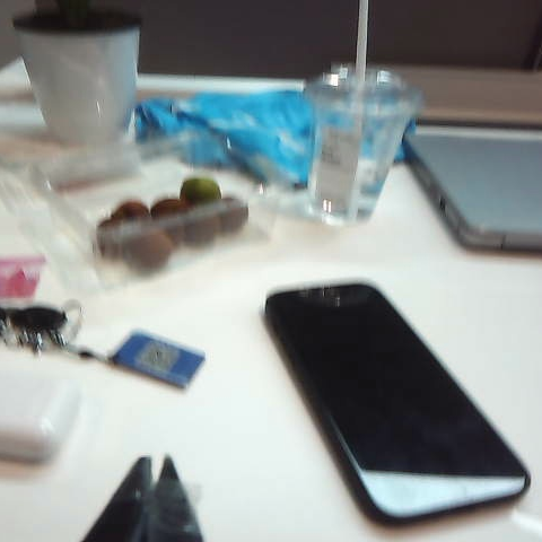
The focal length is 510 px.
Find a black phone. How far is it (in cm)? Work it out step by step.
Position in the image: (386, 395)
Opposite edges: (286, 290), (462, 510)
Size in the image = √((462 − 286)² + (510 − 290)²) = 282 px
True size ≈ 16.1 cm
Distance from the camera = focal length × true size ÷ size in the image = 510 × 16.1 ÷ 282 = 29.1 cm
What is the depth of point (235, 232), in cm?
39.6
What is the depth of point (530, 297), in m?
0.36
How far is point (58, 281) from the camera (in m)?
0.37
